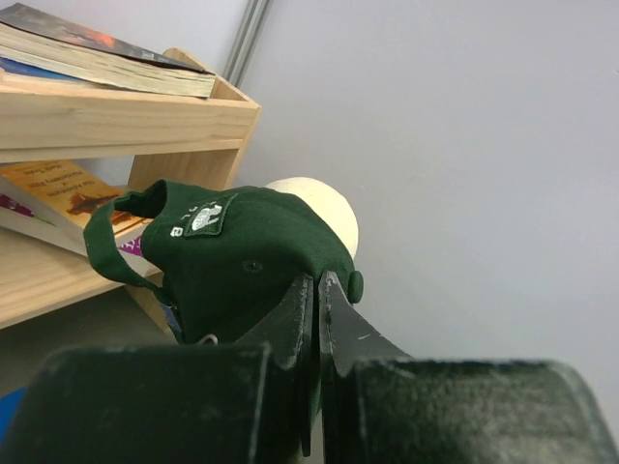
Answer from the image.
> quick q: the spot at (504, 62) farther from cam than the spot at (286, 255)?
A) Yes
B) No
A) Yes
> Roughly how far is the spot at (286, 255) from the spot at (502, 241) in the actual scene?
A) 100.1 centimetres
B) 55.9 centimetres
B) 55.9 centimetres
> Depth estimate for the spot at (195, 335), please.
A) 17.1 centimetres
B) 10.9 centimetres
A) 17.1 centimetres
